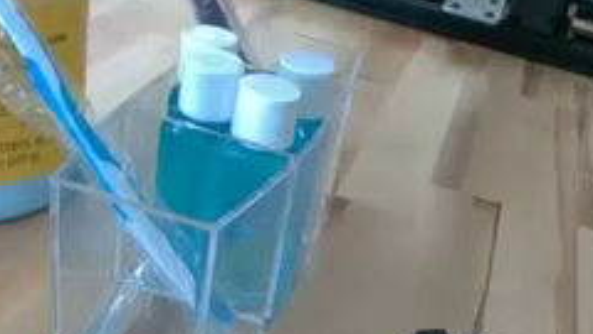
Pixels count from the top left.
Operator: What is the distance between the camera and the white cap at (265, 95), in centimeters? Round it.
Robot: 28
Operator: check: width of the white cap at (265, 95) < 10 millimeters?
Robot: no
